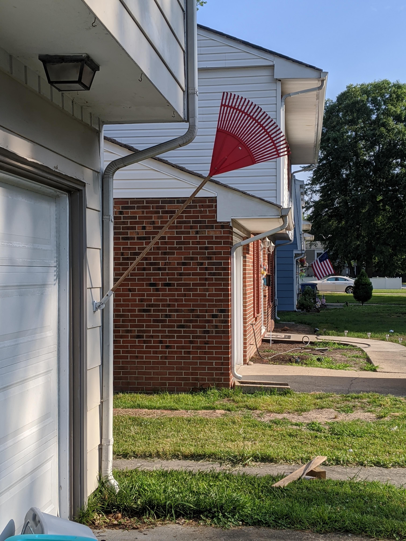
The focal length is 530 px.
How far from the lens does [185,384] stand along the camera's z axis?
792cm

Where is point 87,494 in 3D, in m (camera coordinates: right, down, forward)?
(-0.82, 1.60, 3.77)

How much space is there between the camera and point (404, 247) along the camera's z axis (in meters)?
34.9

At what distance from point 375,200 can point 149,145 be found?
91.4 ft

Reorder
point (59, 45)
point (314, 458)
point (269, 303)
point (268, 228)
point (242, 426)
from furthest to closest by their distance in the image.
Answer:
point (269, 303)
point (268, 228)
point (242, 426)
point (314, 458)
point (59, 45)

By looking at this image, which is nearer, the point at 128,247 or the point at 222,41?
the point at 128,247

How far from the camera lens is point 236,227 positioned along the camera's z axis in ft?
28.1

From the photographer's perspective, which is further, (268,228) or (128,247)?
(268,228)

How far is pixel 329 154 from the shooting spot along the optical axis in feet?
117

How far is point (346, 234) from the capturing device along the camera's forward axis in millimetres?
35625

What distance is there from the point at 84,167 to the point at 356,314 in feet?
62.8

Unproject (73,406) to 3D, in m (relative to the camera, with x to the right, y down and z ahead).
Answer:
(-0.88, 0.93, 3.61)

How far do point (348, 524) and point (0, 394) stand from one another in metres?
2.47

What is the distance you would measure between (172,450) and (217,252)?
132 inches

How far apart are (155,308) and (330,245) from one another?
30.1 meters

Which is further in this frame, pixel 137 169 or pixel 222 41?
pixel 222 41

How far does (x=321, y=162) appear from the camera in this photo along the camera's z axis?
1421 inches

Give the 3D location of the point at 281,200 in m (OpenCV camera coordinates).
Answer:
(1.44, -1.29, 9.67)

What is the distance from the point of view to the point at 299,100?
10.4 m

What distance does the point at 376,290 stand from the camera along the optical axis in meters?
44.0

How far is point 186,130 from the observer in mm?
9727

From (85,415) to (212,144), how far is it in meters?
6.91

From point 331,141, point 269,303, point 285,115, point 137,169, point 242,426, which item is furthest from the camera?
point 331,141
